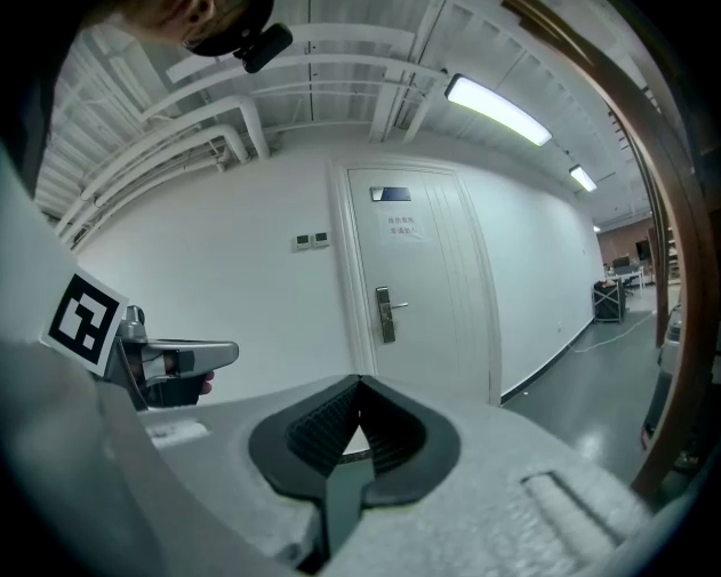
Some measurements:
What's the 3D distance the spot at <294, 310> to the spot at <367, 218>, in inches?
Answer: 27.9 in
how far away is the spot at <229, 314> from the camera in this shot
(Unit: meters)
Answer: 0.866 m
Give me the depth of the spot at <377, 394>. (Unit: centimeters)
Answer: 8.3 cm
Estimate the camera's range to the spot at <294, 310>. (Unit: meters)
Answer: 0.929 m
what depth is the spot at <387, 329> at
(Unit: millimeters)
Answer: 994 mm
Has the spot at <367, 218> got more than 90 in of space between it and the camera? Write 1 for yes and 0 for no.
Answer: 0
